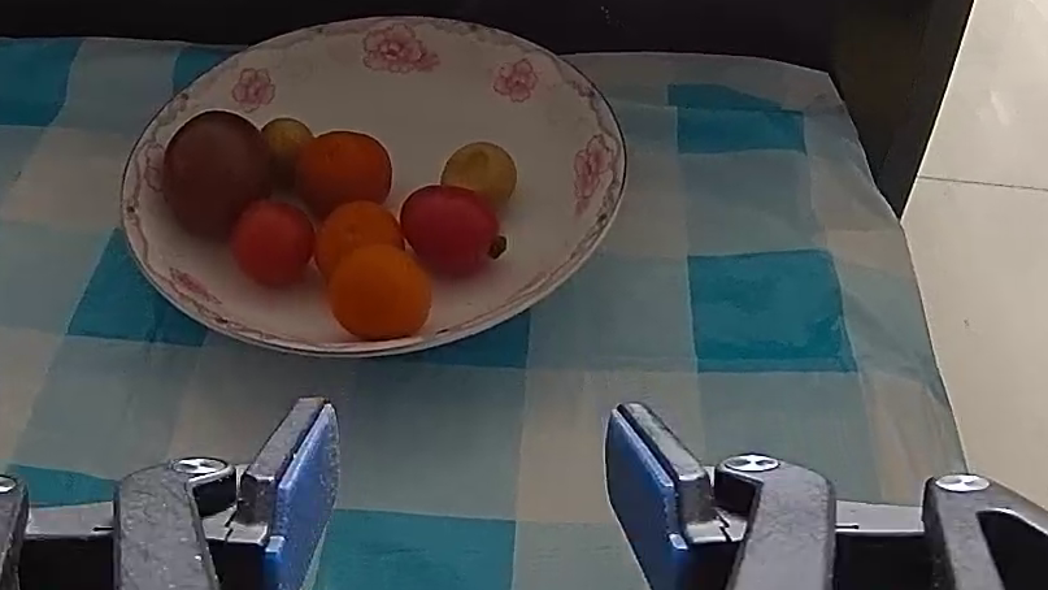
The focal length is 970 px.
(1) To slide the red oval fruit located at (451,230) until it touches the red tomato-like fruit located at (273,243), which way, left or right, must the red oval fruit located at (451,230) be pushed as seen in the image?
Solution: left
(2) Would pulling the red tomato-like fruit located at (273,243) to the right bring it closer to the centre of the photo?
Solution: yes
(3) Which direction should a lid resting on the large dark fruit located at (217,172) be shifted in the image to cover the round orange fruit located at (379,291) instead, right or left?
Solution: right
